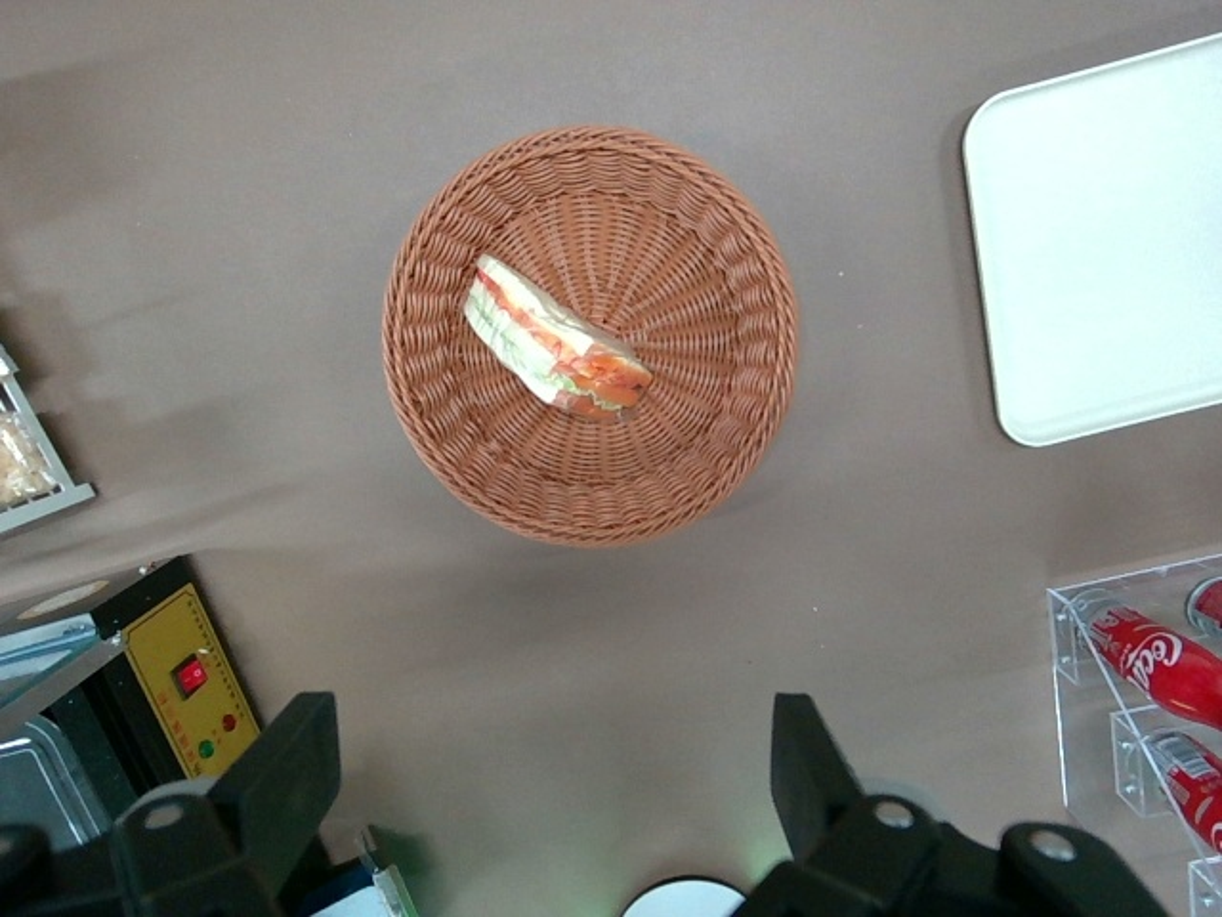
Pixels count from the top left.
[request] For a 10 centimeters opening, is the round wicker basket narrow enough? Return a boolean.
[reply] False
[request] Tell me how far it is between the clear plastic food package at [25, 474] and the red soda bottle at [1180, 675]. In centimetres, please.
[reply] 87.3 centimeters.
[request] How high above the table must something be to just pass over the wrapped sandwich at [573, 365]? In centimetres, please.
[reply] 12.8 centimeters.
